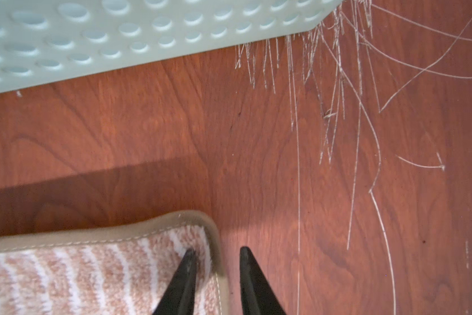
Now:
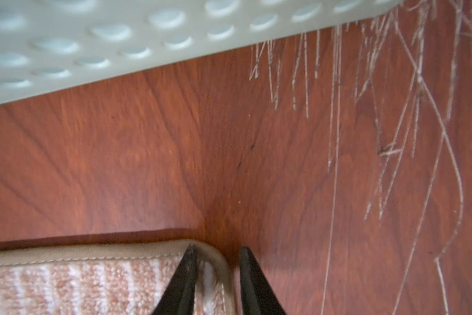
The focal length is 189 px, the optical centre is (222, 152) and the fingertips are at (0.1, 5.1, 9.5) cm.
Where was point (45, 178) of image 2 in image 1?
[81, 142]
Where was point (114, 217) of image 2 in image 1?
[137, 171]
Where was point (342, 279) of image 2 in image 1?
[310, 211]
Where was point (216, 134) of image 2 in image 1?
[214, 106]
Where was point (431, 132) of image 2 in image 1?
[352, 102]
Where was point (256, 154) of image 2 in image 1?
[242, 119]
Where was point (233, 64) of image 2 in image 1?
[224, 58]
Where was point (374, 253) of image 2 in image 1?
[329, 188]
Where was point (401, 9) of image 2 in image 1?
[324, 28]
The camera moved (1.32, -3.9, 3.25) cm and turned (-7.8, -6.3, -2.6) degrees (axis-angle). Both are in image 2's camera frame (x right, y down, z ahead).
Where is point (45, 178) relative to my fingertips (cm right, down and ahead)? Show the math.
Same point in image 1: (81, 142)
Lens distortion: small
With the camera's turn undone = (81, 142) rotated by (7.8, 6.3, 2.6) degrees = (110, 112)
Parallax in y = 112 - 178 = -66 px
Pixels from centre = 112 - 152 = -40 px
Depth = (focal length * move down - pixels from centre * move ahead) / parallax = (189 * (-3.9) - (-40) * 3.25) / (-66) = (-737.1 - (-130)) / (-66) = -607.1 / (-66) = 9.2 cm
Right of the camera = (x - centre x) * depth / focal length = (45 - 222) * 9.2 / 189 = -8.6 cm
Down from the camera = (y - centre y) * depth / focal length = (178 - 152) * 9.2 / 189 = 1.3 cm
Offset = (right, down, depth) - fingertips = (-8.6, 1.3, 9.2) - (0.1, 5.1, 9.5) = (-8.7, -3.8, -0.3) cm
Between the fingers? no
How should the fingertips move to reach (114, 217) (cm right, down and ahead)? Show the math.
Same point in image 1: (137, 171)
Lens distortion: small
With the camera's turn undone = (137, 171) rotated by (7.8, 6.3, 2.6) degrees = (161, 142)
Parallax in y = 142 - 217 = -75 px
Pixels from centre = 142 - 152 = -10 px
Depth = (focal length * move down - pixels from centre * move ahead) / parallax = (189 * (-3.9) - (-10) * 3.25) / (-75) = (-737.1 - (-32.5)) / (-75) = -704.6 / (-75) = 9.4 cm
Right of the camera ~ -5.3 cm
Down from the camera ~ 3.0 cm
Offset = (right, down, depth) - fingertips = (-5.3, 3.0, 9.4) - (0.1, 5.1, 9.5) = (-5.4, -2.1, -0.1) cm
Between the fingers? no
